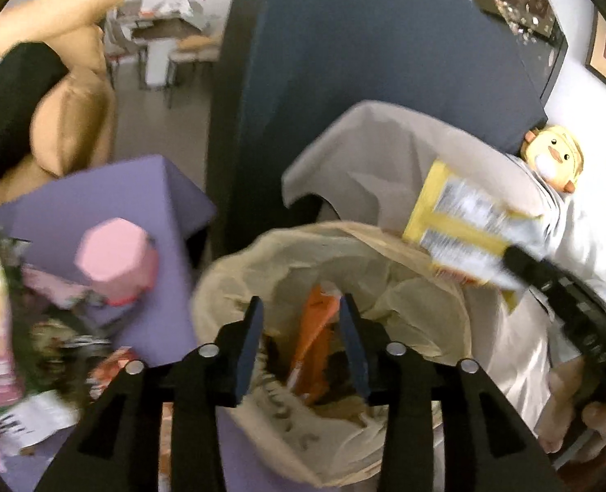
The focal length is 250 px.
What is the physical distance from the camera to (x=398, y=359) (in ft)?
0.233

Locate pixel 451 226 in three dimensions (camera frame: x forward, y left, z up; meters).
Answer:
(0.147, -0.099, 0.013)

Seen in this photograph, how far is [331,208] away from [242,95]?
23.4 cm

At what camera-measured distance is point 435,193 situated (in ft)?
0.513

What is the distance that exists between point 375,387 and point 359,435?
0.119m

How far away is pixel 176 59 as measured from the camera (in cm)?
129.7

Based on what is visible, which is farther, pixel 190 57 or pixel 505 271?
pixel 190 57

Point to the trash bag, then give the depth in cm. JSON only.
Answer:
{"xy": [417, 304], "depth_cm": 24.0}

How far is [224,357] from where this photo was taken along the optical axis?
76 millimetres

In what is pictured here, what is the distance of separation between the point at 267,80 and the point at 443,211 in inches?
9.67

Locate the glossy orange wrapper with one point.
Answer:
[314,330]

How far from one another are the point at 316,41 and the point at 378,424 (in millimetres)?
388

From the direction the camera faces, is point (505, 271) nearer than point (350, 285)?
Yes

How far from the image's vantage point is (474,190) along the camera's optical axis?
13.9 cm

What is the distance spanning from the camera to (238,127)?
29.5cm

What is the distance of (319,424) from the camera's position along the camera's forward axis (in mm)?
136

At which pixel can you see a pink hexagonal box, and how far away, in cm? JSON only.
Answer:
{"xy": [116, 256], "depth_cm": 14.9}

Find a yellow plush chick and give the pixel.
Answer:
(552, 154)

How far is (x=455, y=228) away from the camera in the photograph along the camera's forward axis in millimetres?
144

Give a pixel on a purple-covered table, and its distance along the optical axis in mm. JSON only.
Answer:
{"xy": [110, 210], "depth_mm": 211}

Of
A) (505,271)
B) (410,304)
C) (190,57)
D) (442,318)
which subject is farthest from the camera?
(190,57)

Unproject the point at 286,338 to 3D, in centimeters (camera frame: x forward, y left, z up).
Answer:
(26.1, 1.8, -10.1)
